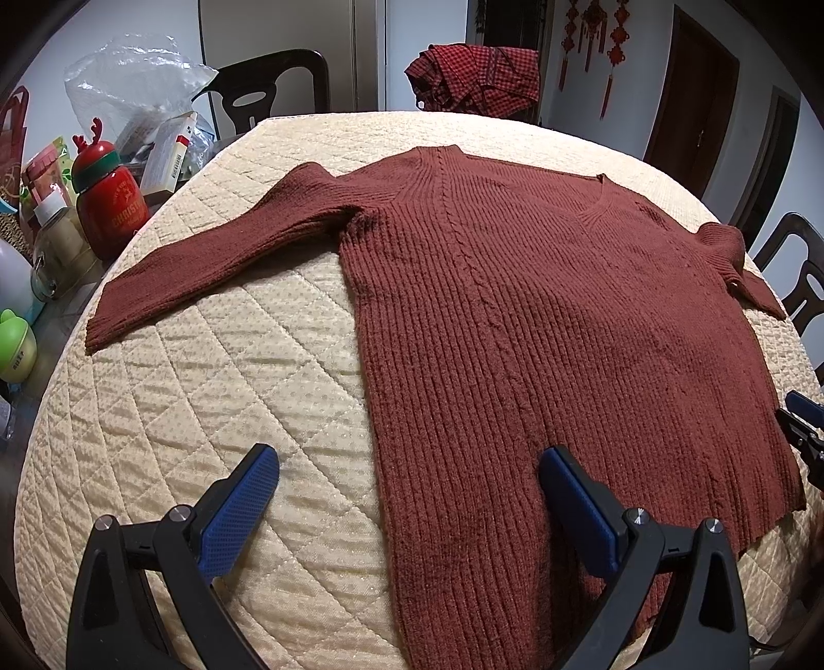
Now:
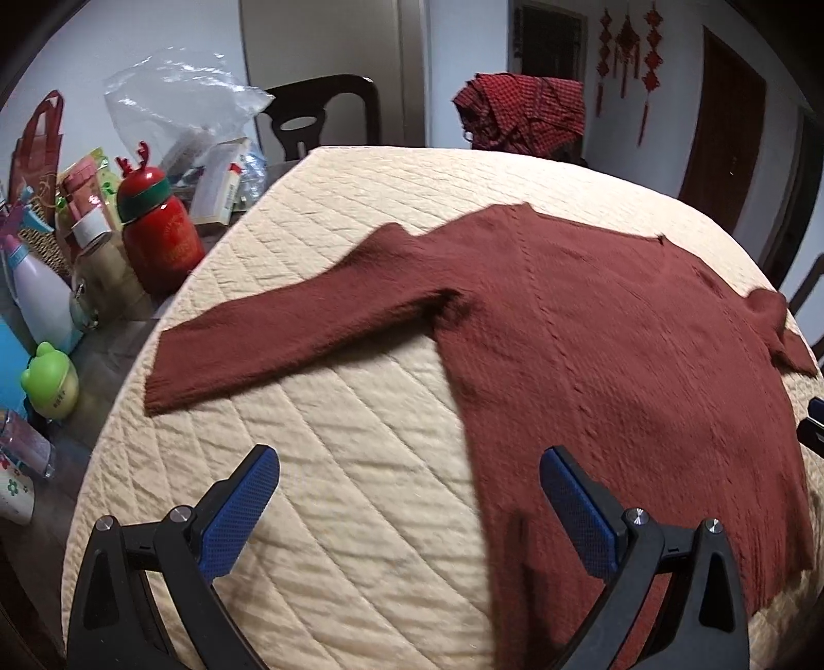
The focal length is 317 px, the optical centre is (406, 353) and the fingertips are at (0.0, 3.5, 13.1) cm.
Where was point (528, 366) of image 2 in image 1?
[427, 266]
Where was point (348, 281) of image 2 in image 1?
[265, 214]
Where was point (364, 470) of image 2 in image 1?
[257, 367]
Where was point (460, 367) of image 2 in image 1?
[357, 271]
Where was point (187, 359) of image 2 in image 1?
[123, 298]
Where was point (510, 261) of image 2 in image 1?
[425, 188]
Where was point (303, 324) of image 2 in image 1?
[221, 253]
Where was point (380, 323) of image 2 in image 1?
[284, 238]
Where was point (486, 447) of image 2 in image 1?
[375, 335]
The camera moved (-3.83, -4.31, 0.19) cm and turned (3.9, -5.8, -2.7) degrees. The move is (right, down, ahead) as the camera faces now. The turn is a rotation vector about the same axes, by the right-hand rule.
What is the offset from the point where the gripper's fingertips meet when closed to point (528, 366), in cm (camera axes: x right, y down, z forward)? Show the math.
Same point in image 1: (427, 266)
Lens distortion: small
With the camera's turn undone = (427, 266) rotated by (-3.9, 5.8, 2.7) degrees = (463, 290)
Shift in y = 290 - 366 = -76 px
Pixels from centre = 290 - 353 = -63 px
Depth = (focal length * move down - pixels from centre * move ahead) / shift = (317 * (-4.31) - (-63) * 0.19) / (-76) = (-1366.27 - (-11.97)) / (-76) = -1354.3 / (-76) = 17.8 cm
Right of the camera ≈ 7.3 cm
Down from the camera ≈ 0.8 cm
From the fingertips = (right, down, depth) - fingertips = (7.3, 0.8, 17.8) - (0.0, 3.5, 13.1) = (7.3, -2.7, 4.7) cm
Is that point where the fingertips would close? no
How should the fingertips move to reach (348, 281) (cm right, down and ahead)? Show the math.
Same point in image 1: (265, 214)
Lens distortion: too large to triangulate
Estimated depth ≈ 22.0 cm
Right of the camera ≈ -4.2 cm
Down from the camera ≈ -5.1 cm
From the fingertips = (right, down, depth) - fingertips = (-4.2, -5.1, 22.0) - (0.0, 3.5, 13.1) = (-4.2, -8.6, 8.9) cm
Is that point where the fingertips would close? no
